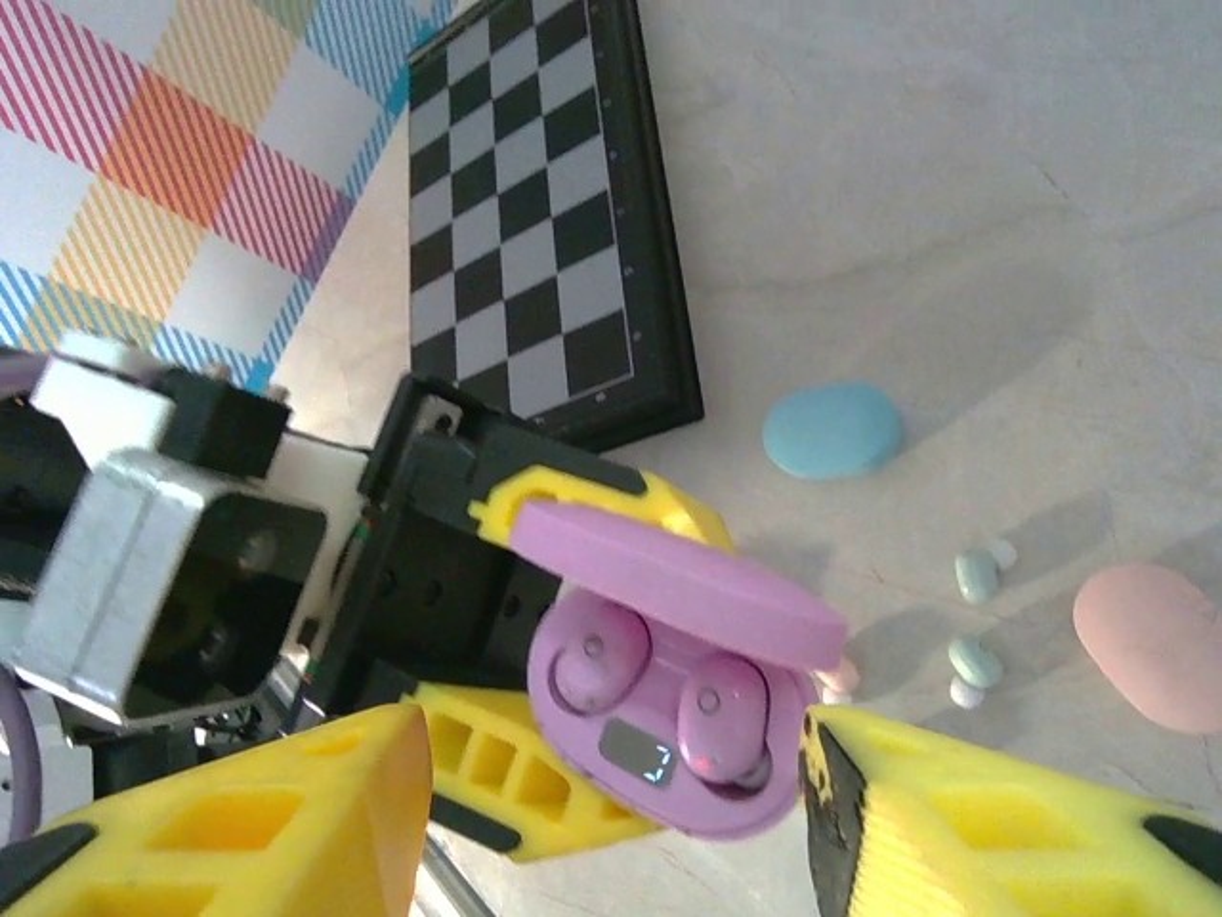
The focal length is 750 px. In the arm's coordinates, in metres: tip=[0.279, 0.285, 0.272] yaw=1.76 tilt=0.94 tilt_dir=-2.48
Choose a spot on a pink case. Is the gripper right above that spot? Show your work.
Pink case: pixel (676, 583)
Spot straight below the gripper: (749, 738)
Gap right in the image ≈ 0.002 m
Gap up in the image ≈ 0.022 m
Image right, in the arm's axes = (cos(yaw), sin(yaw)) = (cos(1.76), sin(1.76)) = (-0.188, 0.982)
Image up, in the arm's axes = (-sin(yaw), cos(yaw)) = (-0.982, -0.188)
Move = gap right × image right + gap up × image up = 0.002 × (-0.188, 0.982) + 0.022 × (-0.982, -0.188) = (-0.022, -0.002) m
Goal = tip + move = (0.279, 0.285) + (-0.022, -0.002) = (0.257, 0.283) m
Length of the move = √((-0.022)² + (-0.002)²) = 0.022 m
Lined up (within 0.02 m)? 0.022 ≥ 0.02, so no
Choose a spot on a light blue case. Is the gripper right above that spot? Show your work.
Light blue case: pixel (833, 428)
Spot straight below the gripper: (749, 738)
Gap right in the image ≈ -0.026 m (measured in the arm's xy plane; from this camera angle, the point appears right of the landing spot)
Gap up in the image ≈ 0.127 m
Image right, in the arm's axes = (cos(yaw), sin(yaw)) = (cos(1.76), sin(1.76)) = (-0.188, 0.982)
Image up, in the arm's axes = (-sin(yaw), cos(yaw)) = (-0.982, -0.188)
Move = gap right × image right + gap up × image up = -0.026 × (-0.188, 0.982) + 0.127 × (-0.982, -0.188) = (-0.120, -0.049) m
Goal = tip + move = (0.279, 0.285) + (-0.120, -0.049) = (0.159, 0.236) m
Length of the move = √((-0.120)² + (-0.049)²) = 0.130 m
Lined up (within 0.02 m)? 0.130 ≥ 0.02, so no
